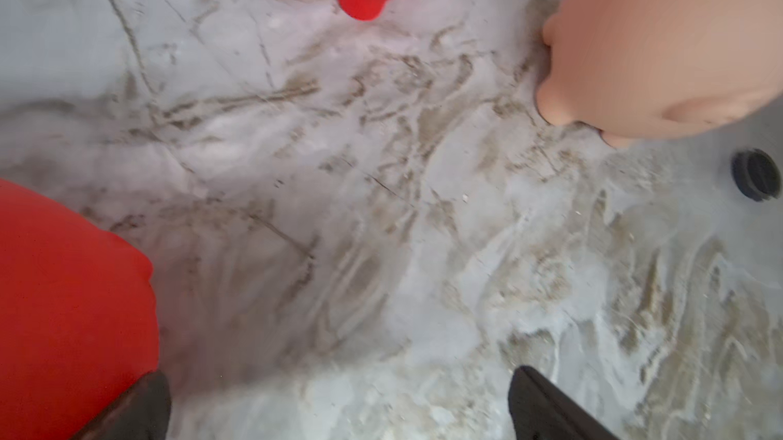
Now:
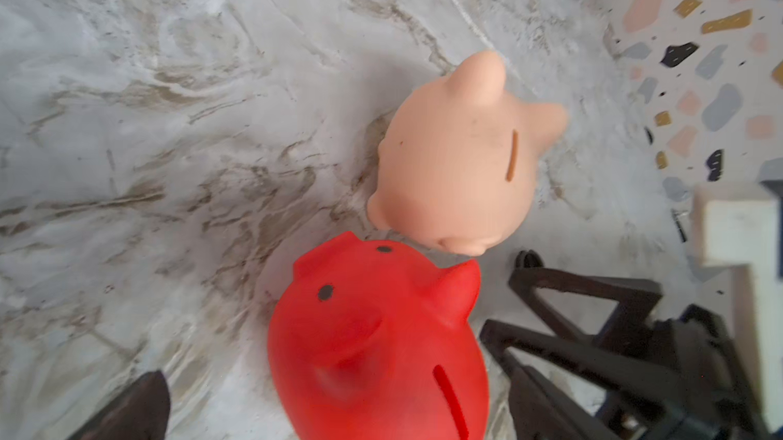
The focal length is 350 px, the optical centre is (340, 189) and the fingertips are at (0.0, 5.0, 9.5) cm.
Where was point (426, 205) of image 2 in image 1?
[647, 65]
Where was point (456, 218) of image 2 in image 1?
[705, 68]
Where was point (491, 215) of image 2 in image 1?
[770, 53]
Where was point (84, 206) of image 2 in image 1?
[246, 100]
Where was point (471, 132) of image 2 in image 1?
out of view
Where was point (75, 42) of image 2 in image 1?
out of view
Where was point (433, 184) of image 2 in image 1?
[663, 30]
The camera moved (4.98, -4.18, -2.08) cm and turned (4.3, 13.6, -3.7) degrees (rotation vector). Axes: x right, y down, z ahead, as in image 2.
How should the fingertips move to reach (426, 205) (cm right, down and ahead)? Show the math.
Match in image 1: (647, 65)
Lens distortion: small
Corrected for the turn = (647, 65) rotated by (-4.3, -13.6, 3.7) degrees = (524, 124)
Disparity in x = 524 - 426 = 98 px
Pixels from centre = 524 - 340 = 184 px
Depth = (focal length × move right - pixels from centre × move ahead) / disparity = (350 × 4.98 - 184 × (-2.08)) / 98 = (1743 - (-382.72)) / 98 = 2125.72 / 98 = 21.7 cm
Right of the camera = (x - centre x) × depth / focal length = (426 - 340) × 21.7 / 350 = 5.3 cm
Down from the camera = (y - centre y) × depth / focal length = (205 - 189) × 21.7 / 350 = 1.0 cm
From the fingertips = (right, down, depth) - fingertips = (5.3, 1.0, 21.7) - (0.0, 5.0, 9.5) = (5.3, -4.0, 12.2) cm
If I closed now, would that point be between the fingertips? no
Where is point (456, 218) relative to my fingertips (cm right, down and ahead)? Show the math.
Match in image 1: (705, 68)
Lens distortion: small
Corrected for the turn = (705, 68) rotated by (-4.3, -13.6, 3.7) degrees = (564, 132)
Disparity in x = 564 - 456 = 108 px
Pixels from centre = 564 - 340 = 224 px
Depth = (focal length × move right - pixels from centre × move ahead) / disparity = (350 × 4.98 - 224 × (-2.08)) / 108 = (1743 - (-465.92)) / 108 = 2208.92 / 108 = 20.5 cm
Right of the camera = (x - centre x) × depth / focal length = (456 - 340) × 20.5 / 350 = 6.8 cm
Down from the camera = (y - centre y) × depth / focal length = (218 - 189) × 20.5 / 350 = 1.7 cm
From the fingertips = (right, down, depth) - fingertips = (6.8, 1.7, 20.5) - (0.0, 5.0, 9.5) = (6.8, -3.3, 11.0) cm
If I closed now, would that point be between the fingertips? no
